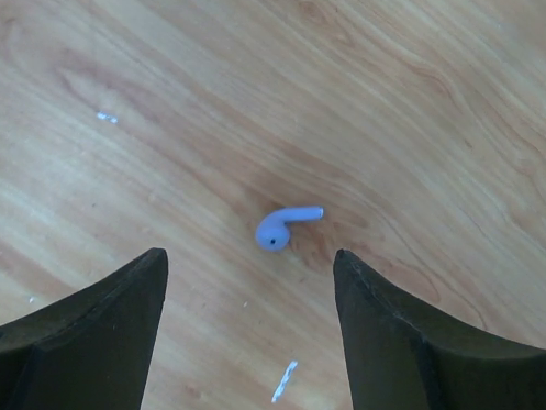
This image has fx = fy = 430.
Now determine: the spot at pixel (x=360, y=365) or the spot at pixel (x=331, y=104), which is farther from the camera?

the spot at pixel (x=331, y=104)

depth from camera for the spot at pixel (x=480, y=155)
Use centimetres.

19.7 cm

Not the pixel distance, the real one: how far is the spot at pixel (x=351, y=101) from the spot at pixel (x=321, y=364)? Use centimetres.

13.1 cm

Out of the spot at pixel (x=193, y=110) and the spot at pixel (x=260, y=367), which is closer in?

the spot at pixel (x=193, y=110)

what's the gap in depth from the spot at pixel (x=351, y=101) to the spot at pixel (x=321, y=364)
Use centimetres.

2.9 cm

